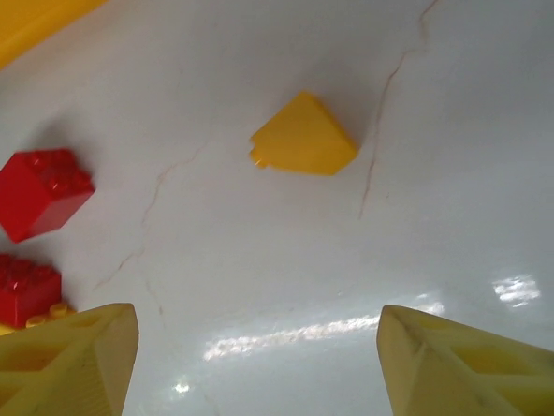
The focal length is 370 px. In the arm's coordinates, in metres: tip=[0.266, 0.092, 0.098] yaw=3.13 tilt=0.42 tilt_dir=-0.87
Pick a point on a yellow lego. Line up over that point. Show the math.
Yellow lego: at (303, 139)
Going straight down, the gripper lands at: (309, 235)
Error right in the image: about 0.002 m
Error up in the image: about 0.046 m
Image right, in the arm's axes = (cos(yaw), sin(yaw)) = (cos(3.13), sin(3.13)) = (-1.000, 0.012)
Image up, in the arm's axes = (-sin(yaw), cos(yaw)) = (-0.012, -1.000)
Move = error right * image right + error up * image up = 0.002 * (-1.000, 0.012) + 0.046 * (-0.012, -1.000) = (-0.003, -0.046) m
Goal = tip + move = (0.266, 0.092) + (-0.003, -0.046) = (0.263, 0.046) m
Distance to move = sqrt((-0.003)^2 + (-0.046)^2) = 0.046 m
Lined up before the move (within 0.02 m)? 0.046 >= 0.02, so no
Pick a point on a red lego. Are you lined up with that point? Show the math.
Red lego: at (41, 186)
Going straight down, the gripper lands at: (309, 235)
Error right in the image: about -0.126 m
Error up in the image: about 0.023 m
Image right, in the arm's axes = (cos(yaw), sin(yaw)) = (cos(3.13), sin(3.13)) = (-1.000, 0.012)
Image up, in the arm's axes = (-sin(yaw), cos(yaw)) = (-0.012, -1.000)
Move = error right * image right + error up * image up = -0.126 * (-1.000, 0.012) + 0.023 * (-0.012, -1.000) = (0.126, -0.025) m
Goal = tip + move = (0.266, 0.092) + (0.126, -0.025) = (0.392, 0.067) m
Distance to move = sqrt(0.126^2 + (-0.025)^2) = 0.128 m
Lined up (within 0.02 m)? 0.128 >= 0.02, so no
